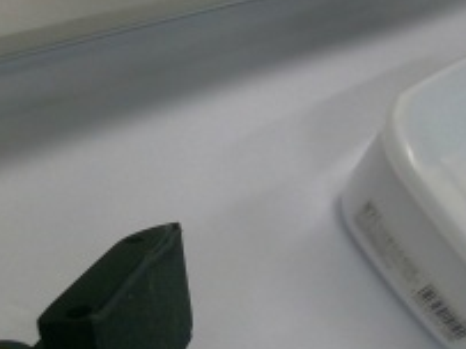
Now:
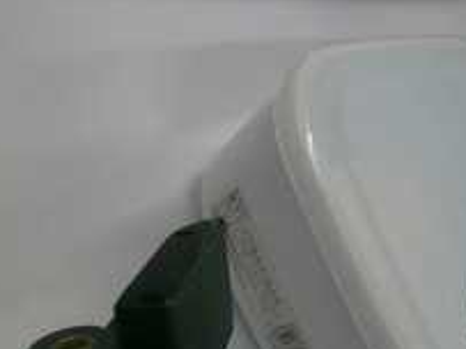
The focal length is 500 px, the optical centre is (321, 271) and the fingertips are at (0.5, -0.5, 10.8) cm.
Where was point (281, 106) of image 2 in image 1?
[387, 135]
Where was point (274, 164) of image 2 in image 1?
[390, 175]
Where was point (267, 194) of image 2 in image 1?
[391, 198]
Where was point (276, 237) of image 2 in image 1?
[404, 227]
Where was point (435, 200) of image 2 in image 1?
out of view
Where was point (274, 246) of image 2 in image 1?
[404, 234]
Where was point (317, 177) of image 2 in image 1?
[422, 178]
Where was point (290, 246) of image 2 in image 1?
[415, 231]
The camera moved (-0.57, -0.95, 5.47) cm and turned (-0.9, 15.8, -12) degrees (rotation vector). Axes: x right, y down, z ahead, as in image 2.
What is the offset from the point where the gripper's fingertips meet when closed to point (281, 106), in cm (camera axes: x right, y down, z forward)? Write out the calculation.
Same point in image 1: (387, 135)
Lens distortion: small
Without the rotation = (387, 135) rotated by (0.9, -15.8, 12) degrees = (277, 130)
Parallax in y = 130 − 106 = 24 px
Pixels from centre = 130 − 271 = -141 px
Depth = (focal length × move down − pixels from centre × move ahead) / parallax = (500 × (-0.95) − (-141) × 5.47) / 24 = (-475 − (-771.27)) / 24 = 296.27 / 24 = 12.3 cm
Right of the camera = (x − centre x) × depth / focal length = (281 − 321) × 12.3 / 500 = -1.0 cm
Down from the camera = (y − centre y) × depth / focal length = (106 − 271) × 12.3 / 500 = -4.1 cm
From the fingertips = (right, down, depth) − fingertips = (-1.0, -4.1, 12.3) − (0.5, -0.5, 10.8) = (-1.5, -3.6, 1.5) cm
Between the fingers? no
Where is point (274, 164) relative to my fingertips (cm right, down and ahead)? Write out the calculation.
Same point in image 1: (390, 175)
Lens distortion: small
Without the rotation = (390, 175) rotated by (0.9, -15.8, 12) degrees = (272, 169)
Parallax in y = 169 − 164 = 5 px, too small to triangulate
Depth by eye ≈ 12.2 cm
Right of the camera = (x − centre x) × depth / focal length = (274 − 321) × 12.2 / 500 = -1.1 cm
Down from the camera = (y − centre y) × depth / focal length = (164 − 271) × 12.2 / 500 = -2.6 cm
From the fingertips = (right, down, depth) − fingertips = (-1.1, -2.6, 12.2) − (0.5, -0.5, 10.8) = (-1.6, -2.1, 1.4) cm
Between the fingers? no
